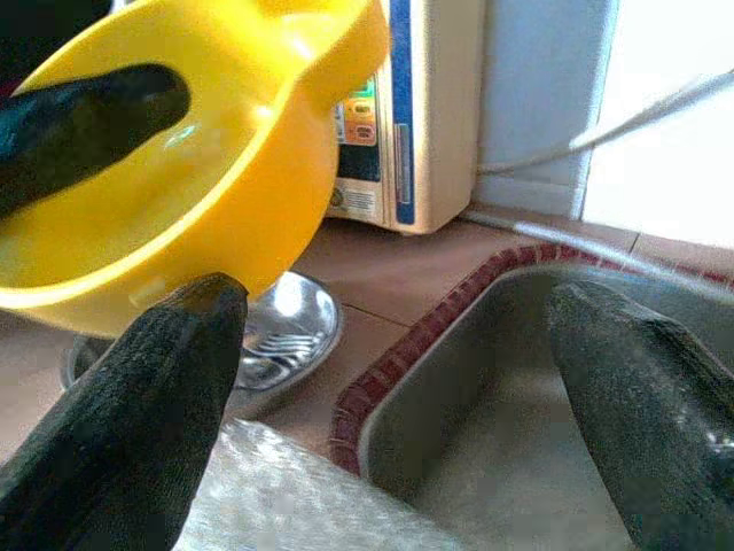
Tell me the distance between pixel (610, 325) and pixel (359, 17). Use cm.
8.3 centimeters
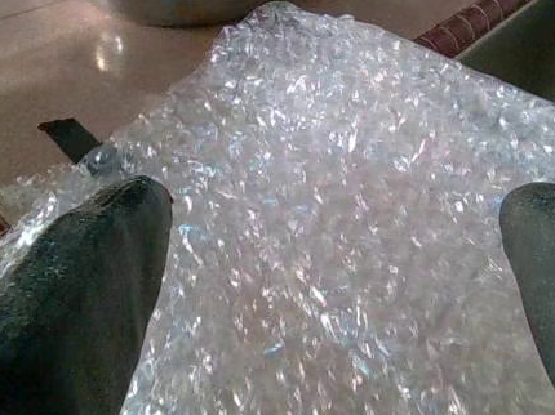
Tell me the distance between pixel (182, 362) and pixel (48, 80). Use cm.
18.1 centimeters
